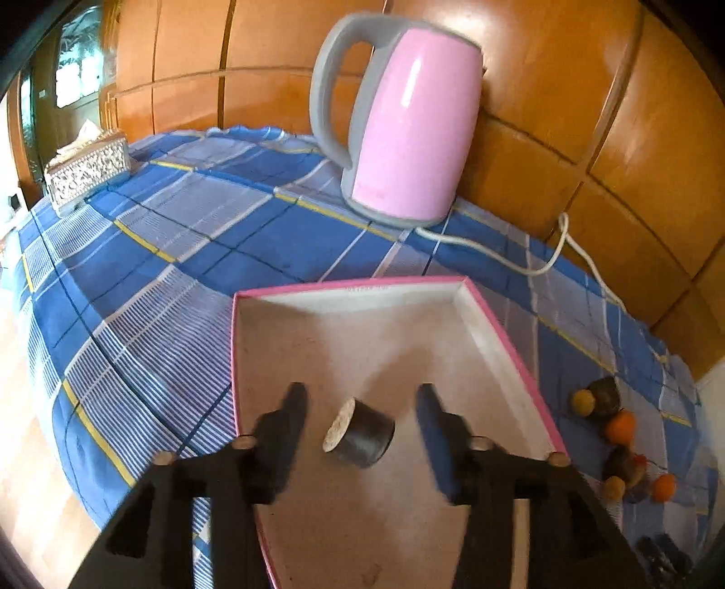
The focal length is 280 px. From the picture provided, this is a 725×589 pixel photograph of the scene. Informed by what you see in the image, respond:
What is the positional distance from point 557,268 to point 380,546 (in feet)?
1.441

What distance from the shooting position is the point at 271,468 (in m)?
0.063

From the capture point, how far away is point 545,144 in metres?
0.306

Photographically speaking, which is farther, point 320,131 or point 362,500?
point 320,131

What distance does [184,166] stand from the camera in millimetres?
356

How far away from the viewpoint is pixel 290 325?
194mm

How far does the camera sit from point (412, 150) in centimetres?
24.4

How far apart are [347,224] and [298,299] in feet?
0.474

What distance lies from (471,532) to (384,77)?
0.318 meters

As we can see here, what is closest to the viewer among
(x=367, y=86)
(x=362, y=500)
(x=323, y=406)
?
(x=362, y=500)

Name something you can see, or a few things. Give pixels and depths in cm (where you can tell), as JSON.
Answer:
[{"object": "pink electric kettle", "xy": [403, 122], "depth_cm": 22.3}, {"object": "blue checked tablecloth", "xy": [181, 253], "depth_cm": 22.9}, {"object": "pink-rimmed box", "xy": [495, 328], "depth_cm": 20.1}, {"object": "patterned tissue box", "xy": [85, 170]}]

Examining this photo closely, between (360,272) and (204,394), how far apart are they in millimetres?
166

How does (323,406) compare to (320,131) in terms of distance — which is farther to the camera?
(320,131)

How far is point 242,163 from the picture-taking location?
0.375 metres

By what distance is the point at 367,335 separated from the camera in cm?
20.2

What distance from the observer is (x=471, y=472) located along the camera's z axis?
65mm

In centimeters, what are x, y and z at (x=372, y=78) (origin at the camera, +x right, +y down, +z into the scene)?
(1.2, -23.6, 20.2)

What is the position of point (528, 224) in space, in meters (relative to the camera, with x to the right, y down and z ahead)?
(0.296, -0.161, 0.408)
